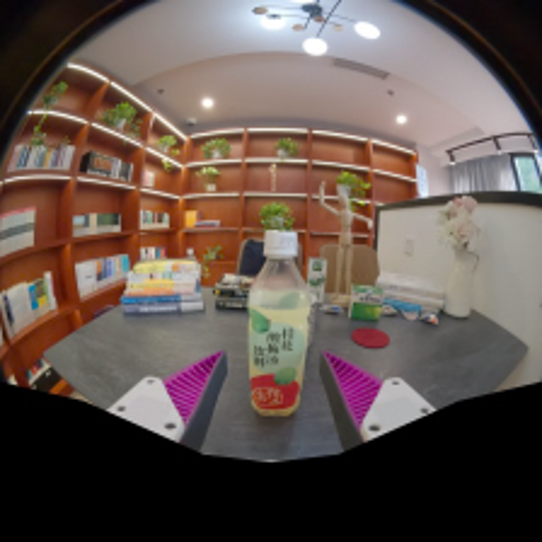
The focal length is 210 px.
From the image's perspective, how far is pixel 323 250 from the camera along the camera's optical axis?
3.745 feet

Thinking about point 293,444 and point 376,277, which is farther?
point 376,277

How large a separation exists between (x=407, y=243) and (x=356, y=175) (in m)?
1.760

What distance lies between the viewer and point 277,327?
0.180m

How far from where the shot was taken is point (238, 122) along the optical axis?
221.5 centimetres

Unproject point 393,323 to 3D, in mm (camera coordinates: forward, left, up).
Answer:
(462, -307, -135)

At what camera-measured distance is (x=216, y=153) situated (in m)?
2.289

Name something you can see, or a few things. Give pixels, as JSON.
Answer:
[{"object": "grey table", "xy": [97, 364]}]

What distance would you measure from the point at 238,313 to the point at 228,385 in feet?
0.881

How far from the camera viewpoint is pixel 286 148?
2.219 m

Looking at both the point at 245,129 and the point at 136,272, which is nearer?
the point at 136,272

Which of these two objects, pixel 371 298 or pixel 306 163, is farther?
pixel 306 163

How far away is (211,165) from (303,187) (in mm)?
1218

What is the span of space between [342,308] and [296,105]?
7.840ft

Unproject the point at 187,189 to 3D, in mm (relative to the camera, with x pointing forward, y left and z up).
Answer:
(2549, 1144, 1078)

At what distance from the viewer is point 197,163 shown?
2.322 m

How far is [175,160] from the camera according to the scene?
2149 mm

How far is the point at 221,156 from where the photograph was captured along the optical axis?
2.322 meters
